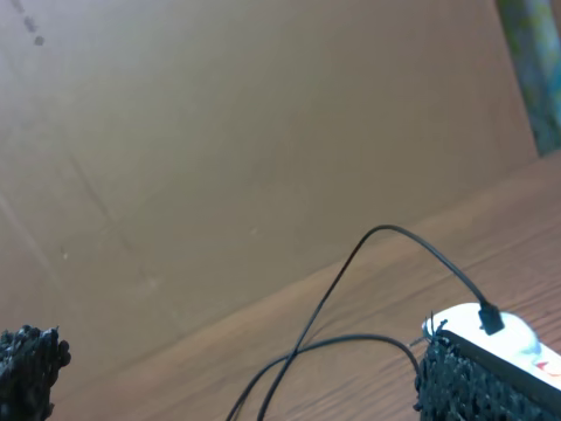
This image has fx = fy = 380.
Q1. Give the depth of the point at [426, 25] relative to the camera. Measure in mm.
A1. 578 millimeters

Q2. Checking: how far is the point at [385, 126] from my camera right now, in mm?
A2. 609 millimeters

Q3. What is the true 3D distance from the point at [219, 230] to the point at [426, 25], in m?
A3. 0.442 meters

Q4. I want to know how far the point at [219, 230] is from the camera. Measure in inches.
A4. 24.4 inches

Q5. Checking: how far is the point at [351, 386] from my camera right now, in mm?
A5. 401 millimeters

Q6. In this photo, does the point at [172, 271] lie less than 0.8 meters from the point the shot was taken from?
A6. Yes

